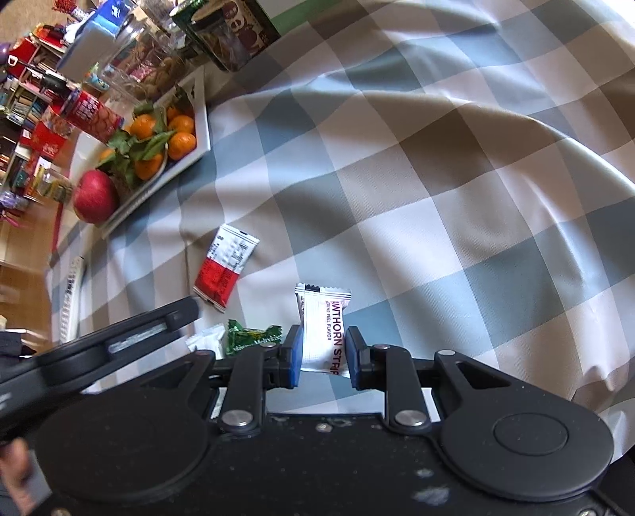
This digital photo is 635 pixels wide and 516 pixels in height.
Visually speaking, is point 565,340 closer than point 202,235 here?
Yes

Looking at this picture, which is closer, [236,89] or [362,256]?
[362,256]

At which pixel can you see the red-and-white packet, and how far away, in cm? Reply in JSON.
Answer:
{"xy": [225, 267], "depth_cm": 26.7}

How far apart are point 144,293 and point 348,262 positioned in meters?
0.261

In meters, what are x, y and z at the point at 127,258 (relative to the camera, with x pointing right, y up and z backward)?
(-0.279, 0.001, -0.346)

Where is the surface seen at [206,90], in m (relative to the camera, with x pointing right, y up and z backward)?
(-0.188, 0.265, -0.380)

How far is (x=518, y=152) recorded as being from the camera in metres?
0.195

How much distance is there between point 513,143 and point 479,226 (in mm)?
80

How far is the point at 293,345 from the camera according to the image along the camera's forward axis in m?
0.107

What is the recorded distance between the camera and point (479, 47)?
22.2 centimetres

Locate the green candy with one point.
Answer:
(251, 337)

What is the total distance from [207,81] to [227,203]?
0.262 meters

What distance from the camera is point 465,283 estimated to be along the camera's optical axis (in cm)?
20.0

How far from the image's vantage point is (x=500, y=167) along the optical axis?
8.07 inches

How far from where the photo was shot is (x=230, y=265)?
26.7 cm

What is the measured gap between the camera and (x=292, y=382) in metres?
0.096

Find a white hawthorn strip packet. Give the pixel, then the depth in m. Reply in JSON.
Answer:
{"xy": [324, 322], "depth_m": 0.139}

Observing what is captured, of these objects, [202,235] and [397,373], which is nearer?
[397,373]

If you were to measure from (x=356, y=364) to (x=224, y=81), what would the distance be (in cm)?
44.4

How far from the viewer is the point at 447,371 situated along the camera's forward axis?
0.076 m
